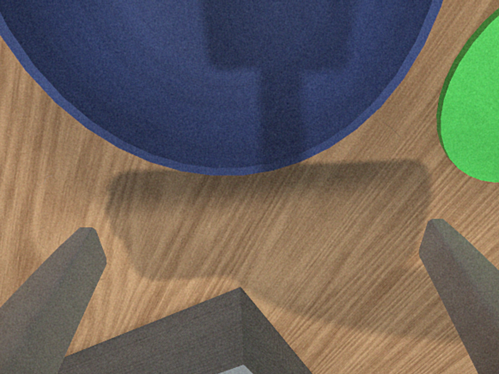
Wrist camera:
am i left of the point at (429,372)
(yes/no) yes
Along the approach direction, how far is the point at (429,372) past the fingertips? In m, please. Close to 0.059 metres.
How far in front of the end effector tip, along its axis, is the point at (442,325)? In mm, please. About 58 millimetres, forward only.
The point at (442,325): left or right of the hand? Looks like right.
